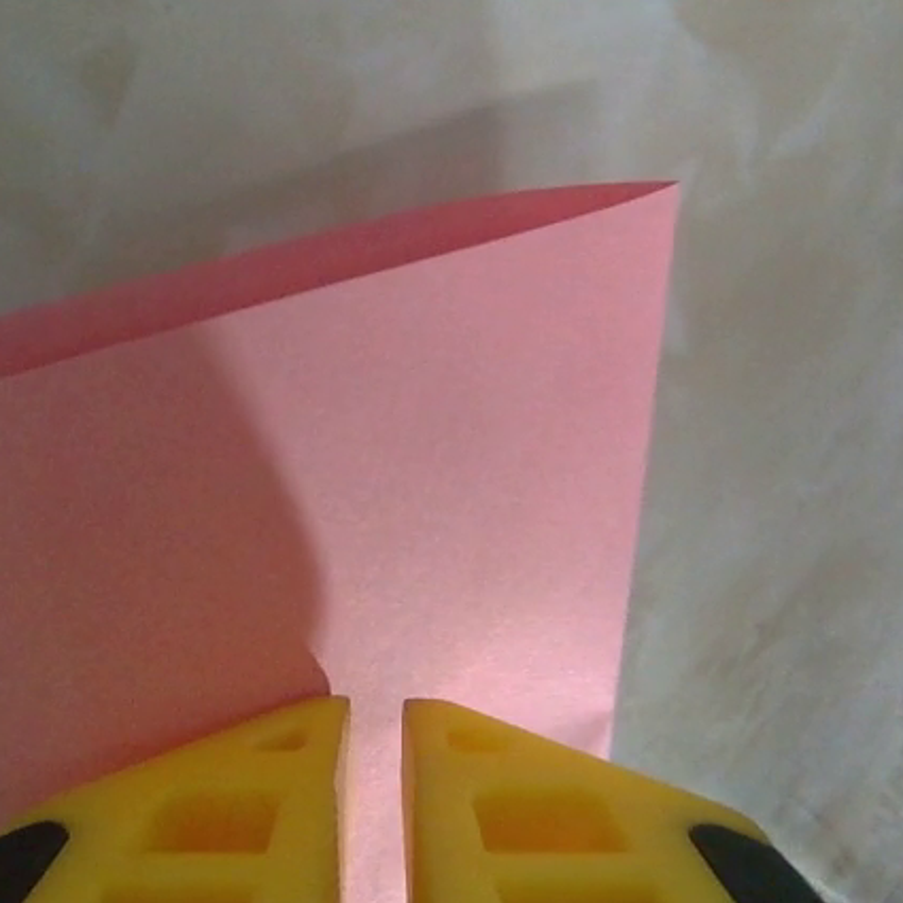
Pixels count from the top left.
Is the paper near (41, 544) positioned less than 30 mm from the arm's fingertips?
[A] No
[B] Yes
[A] No
